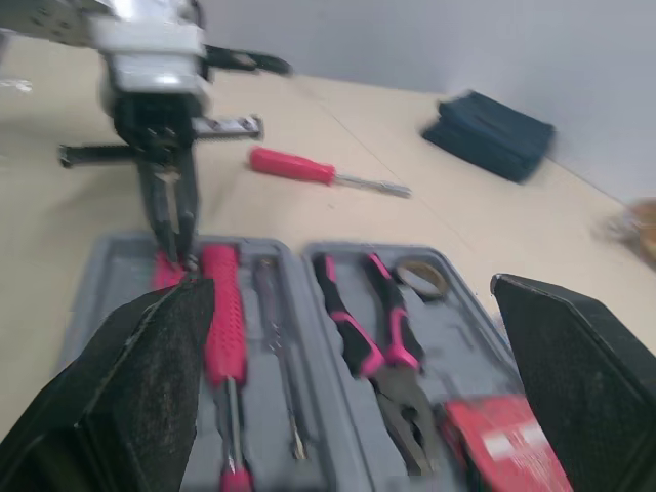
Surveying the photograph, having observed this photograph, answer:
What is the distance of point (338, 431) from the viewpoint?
0.186 metres

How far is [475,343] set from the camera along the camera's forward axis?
266 millimetres

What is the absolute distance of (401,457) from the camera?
7.29 inches

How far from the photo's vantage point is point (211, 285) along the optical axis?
0.102 metres

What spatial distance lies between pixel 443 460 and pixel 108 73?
0.811 ft

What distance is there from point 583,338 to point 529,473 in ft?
0.513

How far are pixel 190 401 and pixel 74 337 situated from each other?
15.0 cm

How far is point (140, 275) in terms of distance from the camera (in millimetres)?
244

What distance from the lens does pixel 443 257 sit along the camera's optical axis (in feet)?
1.069

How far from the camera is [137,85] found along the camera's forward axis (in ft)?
0.626

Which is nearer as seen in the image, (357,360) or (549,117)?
(357,360)

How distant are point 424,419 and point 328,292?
9.4 cm

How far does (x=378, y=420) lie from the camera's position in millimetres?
195

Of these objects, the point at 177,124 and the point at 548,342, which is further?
the point at 177,124

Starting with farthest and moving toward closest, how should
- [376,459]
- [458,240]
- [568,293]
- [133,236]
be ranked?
[458,240]
[133,236]
[376,459]
[568,293]

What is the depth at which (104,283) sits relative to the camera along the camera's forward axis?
0.227 m

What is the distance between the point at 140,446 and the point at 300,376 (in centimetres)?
15.6

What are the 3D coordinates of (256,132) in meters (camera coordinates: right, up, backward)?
(-0.050, 0.077, -0.270)

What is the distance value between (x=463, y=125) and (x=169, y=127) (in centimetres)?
45.5

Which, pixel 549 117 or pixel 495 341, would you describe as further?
pixel 549 117

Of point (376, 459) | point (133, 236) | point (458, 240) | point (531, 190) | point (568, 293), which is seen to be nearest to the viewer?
point (568, 293)

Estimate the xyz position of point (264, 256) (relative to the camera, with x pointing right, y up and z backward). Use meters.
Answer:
(-0.045, -0.006, -0.271)

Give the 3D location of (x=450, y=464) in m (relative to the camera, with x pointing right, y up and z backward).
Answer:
(0.057, -0.105, -0.193)
